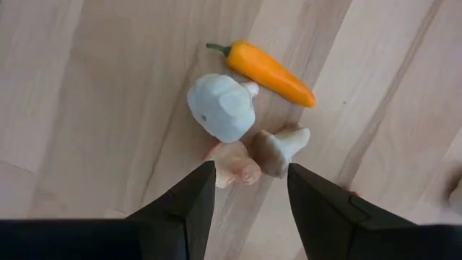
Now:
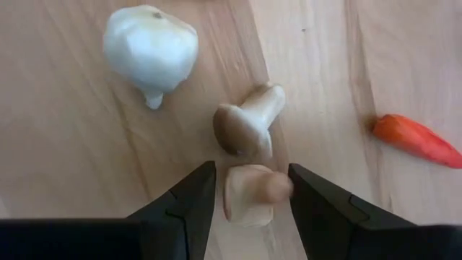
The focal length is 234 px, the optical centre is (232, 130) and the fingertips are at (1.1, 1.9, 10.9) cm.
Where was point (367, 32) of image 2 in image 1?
[380, 133]
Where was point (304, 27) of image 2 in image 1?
[346, 101]
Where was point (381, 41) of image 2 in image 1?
[384, 144]
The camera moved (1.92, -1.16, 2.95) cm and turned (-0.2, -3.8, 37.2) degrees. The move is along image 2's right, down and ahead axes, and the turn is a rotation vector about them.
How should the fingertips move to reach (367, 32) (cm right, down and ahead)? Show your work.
In image 1: (380, 133)
Lens distortion: small
Corrected for the turn = (380, 133) rotated by (0.2, 3.8, -37.2) degrees = (371, 33)
Parallax in x = 371 - 367 = 4 px, too small to triangulate
Depth ~ 10.7 cm
Right of the camera = (x - centre x) * depth / focal length = (367 - 232) * 10.7 / 234 = 6.2 cm
Down from the camera = (y - centre y) * depth / focal length = (32 - 130) * 10.7 / 234 = -4.5 cm
From the fingertips = (right, down, depth) - fingertips = (6.2, -4.5, 10.7) - (1.1, 1.9, 10.9) = (5.1, -6.4, -0.2) cm
Between the fingers? no
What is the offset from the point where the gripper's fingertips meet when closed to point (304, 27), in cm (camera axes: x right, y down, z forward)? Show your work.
In image 1: (346, 101)
Lens distortion: small
Corrected for the turn = (346, 101) rotated by (0.2, 3.8, -37.2) degrees = (322, 29)
Parallax in x = 322 - 304 = 18 px
Pixels from centre = 322 - 232 = 90 px
Depth = (focal length * move right - pixels from centre * move ahead) / parallax = (234 * 1.92 - 90 * 2.95) / 18 = (449.28 - 265.5) / 18 = 183.78 / 18 = 10.2 cm
Right of the camera = (x - centre x) * depth / focal length = (304 - 232) * 10.2 / 234 = 3.1 cm
Down from the camera = (y - centre y) * depth / focal length = (27 - 130) * 10.2 / 234 = -4.5 cm
From the fingertips = (right, down, depth) - fingertips = (3.1, -4.5, 10.2) - (1.1, 1.9, 10.9) = (2.0, -6.4, -0.7) cm
Between the fingers? no
